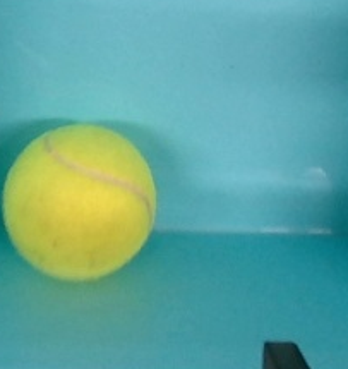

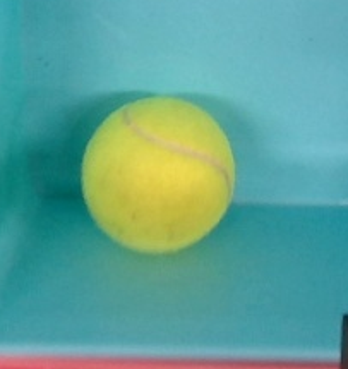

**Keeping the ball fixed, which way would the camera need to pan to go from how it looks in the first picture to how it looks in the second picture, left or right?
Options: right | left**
left

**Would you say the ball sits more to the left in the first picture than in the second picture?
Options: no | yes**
yes

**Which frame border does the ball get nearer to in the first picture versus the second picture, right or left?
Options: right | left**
left

